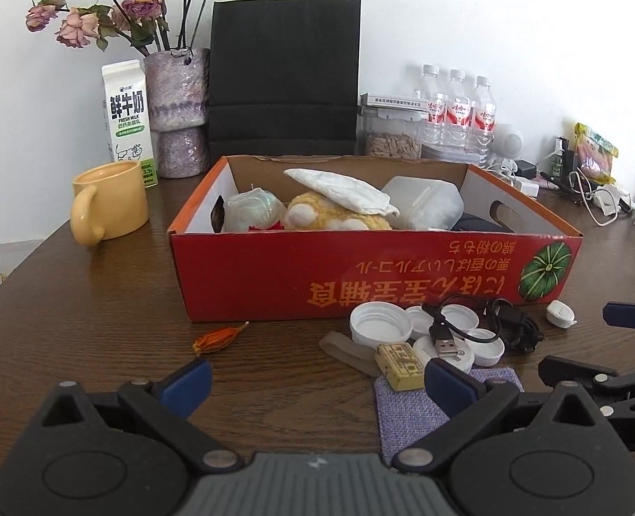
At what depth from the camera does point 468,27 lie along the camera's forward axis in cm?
53.9

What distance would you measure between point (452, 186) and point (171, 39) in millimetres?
559

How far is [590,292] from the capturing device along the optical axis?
27.4 centimetres

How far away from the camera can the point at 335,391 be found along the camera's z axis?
0.178m

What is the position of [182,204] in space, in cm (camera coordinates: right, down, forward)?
(-19.0, -7.7, 44.3)

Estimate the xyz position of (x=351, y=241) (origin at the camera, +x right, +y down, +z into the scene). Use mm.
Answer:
(20, -10, 201)

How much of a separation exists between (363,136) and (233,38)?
0.292 meters

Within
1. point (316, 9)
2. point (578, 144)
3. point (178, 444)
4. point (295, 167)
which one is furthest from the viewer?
point (578, 144)

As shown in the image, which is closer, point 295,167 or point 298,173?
point 298,173

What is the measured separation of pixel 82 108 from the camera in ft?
1.835

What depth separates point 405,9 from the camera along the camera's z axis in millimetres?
524

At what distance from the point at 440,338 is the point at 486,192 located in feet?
0.850

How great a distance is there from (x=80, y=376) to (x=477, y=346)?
267 millimetres

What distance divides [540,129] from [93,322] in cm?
92.9

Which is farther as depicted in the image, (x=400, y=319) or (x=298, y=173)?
(x=298, y=173)

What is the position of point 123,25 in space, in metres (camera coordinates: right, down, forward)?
(-0.341, -0.418, 0.407)

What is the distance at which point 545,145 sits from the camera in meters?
0.671

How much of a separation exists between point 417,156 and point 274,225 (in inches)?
15.28

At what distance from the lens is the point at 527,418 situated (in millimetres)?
73

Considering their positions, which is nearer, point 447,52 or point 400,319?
point 400,319

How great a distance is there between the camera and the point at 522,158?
2.270ft

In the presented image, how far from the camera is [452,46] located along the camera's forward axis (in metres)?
0.563

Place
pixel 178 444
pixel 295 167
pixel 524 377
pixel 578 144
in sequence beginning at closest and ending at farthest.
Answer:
pixel 178 444 < pixel 524 377 < pixel 295 167 < pixel 578 144
